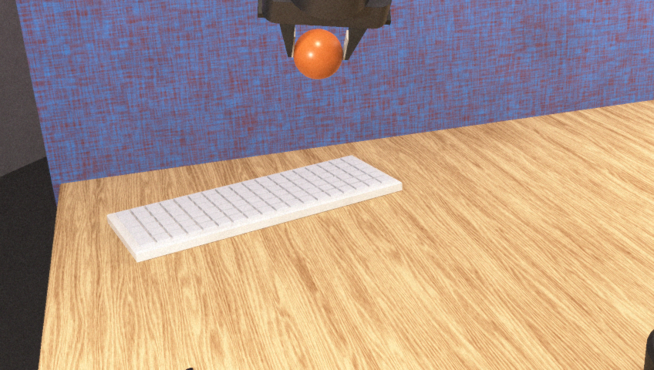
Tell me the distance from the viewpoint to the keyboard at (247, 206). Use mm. ~1008 millimeters
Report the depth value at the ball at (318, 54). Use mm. ~709 millimeters
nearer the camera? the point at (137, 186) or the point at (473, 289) The point at (473, 289)
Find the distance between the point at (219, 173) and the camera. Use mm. ~1171 millimeters
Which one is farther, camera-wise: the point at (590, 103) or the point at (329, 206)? The point at (590, 103)
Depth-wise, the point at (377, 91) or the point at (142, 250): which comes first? The point at (142, 250)
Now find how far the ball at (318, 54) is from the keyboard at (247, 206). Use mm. ~343 millimeters
